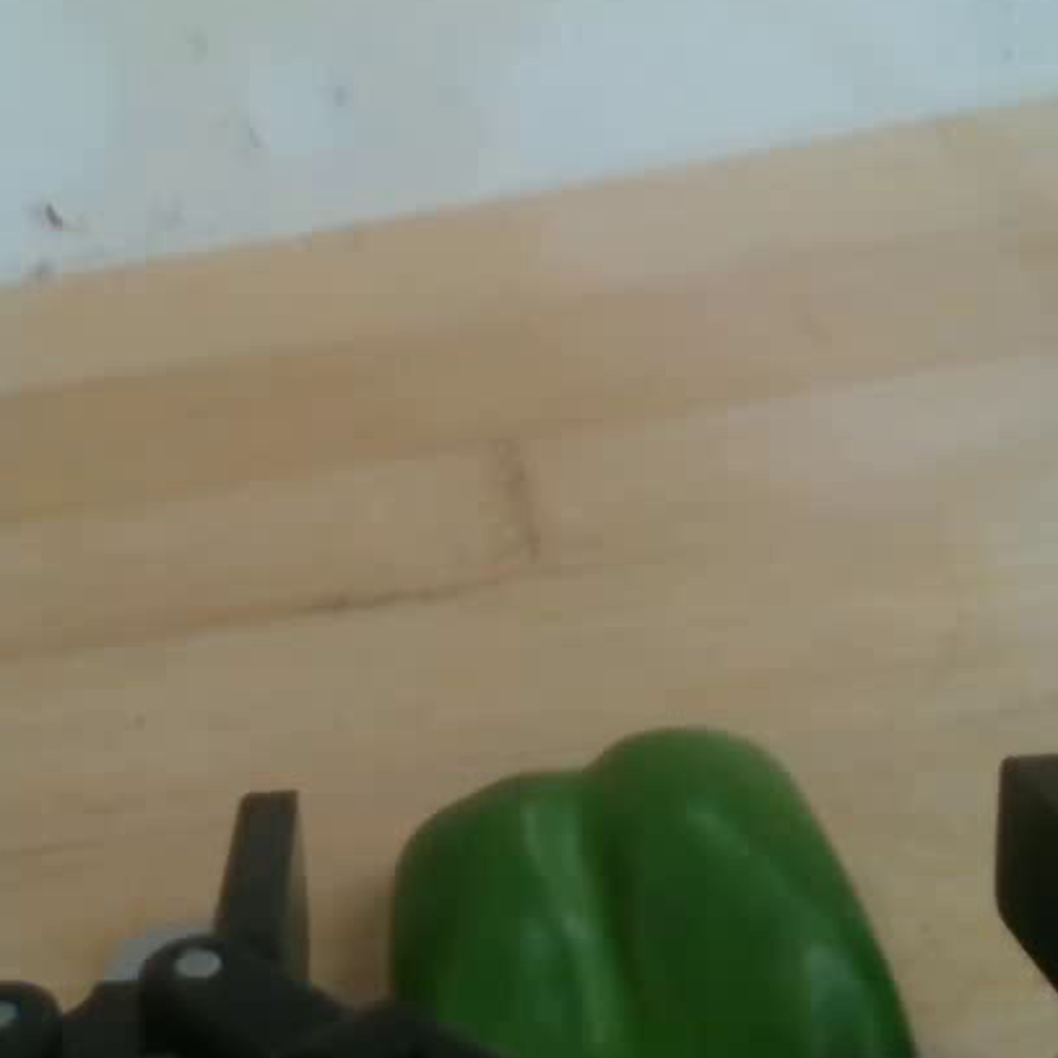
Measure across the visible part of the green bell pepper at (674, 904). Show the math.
Physical size ≈ 5.6 cm
Edges: (390, 930), (851, 889)
Size in pixels = √((851 − 390)² + (930 − 889)²) = 463 px
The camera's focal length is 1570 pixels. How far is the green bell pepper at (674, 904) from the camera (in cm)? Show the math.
Depth = focal length × physical size ÷ size in pixels = 1570 × 5.6 ÷ 463 = 19.0 cm
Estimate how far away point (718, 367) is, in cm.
26.5
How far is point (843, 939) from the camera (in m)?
0.180
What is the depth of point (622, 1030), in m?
0.179
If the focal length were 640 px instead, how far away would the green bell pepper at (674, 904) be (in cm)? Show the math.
Depth = focal length × physical size ÷ size in pixels = 640 × 5.6 ÷ 463 = 7.7 cm
